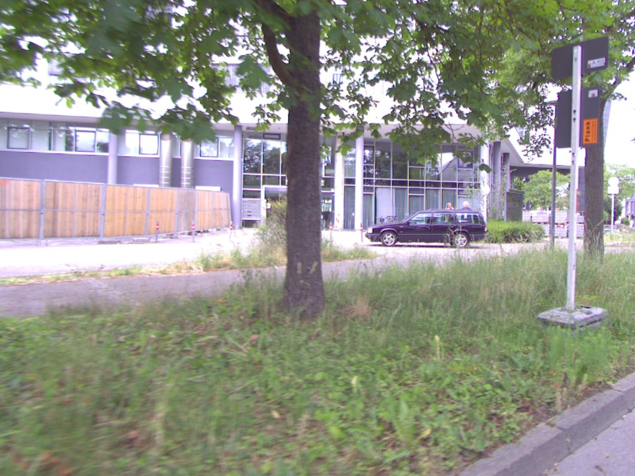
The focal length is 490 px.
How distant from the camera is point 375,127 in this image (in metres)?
7.47

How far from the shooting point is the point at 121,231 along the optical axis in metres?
19.4

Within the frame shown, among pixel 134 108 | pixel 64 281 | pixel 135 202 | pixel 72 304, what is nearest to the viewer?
pixel 134 108

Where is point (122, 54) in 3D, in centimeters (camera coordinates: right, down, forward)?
(-98, -89, 248)

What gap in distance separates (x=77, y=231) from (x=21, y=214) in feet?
5.99

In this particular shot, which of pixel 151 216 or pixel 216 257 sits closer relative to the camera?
pixel 216 257

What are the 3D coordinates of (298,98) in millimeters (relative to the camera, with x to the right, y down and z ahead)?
(-162, -1162, 4164)

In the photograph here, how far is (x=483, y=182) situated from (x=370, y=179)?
36.0 feet

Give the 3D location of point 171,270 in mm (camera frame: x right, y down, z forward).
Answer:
(-2892, 611, 9947)

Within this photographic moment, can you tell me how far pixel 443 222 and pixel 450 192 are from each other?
51.5ft

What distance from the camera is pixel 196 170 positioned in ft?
105

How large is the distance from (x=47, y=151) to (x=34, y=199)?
51.2ft

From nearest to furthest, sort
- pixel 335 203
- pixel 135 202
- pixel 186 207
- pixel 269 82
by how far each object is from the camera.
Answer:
pixel 269 82, pixel 135 202, pixel 186 207, pixel 335 203

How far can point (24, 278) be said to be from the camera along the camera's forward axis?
9311 mm

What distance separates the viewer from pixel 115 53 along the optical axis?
8.18 ft

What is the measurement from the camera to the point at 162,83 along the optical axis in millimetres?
2762

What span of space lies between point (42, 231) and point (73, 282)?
33.9 ft

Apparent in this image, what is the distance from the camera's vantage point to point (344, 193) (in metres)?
33.3

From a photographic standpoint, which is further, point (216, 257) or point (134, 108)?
point (216, 257)

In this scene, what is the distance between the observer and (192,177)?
31803mm

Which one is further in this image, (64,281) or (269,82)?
(64,281)

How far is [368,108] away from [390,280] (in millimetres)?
2569

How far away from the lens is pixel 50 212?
1750cm
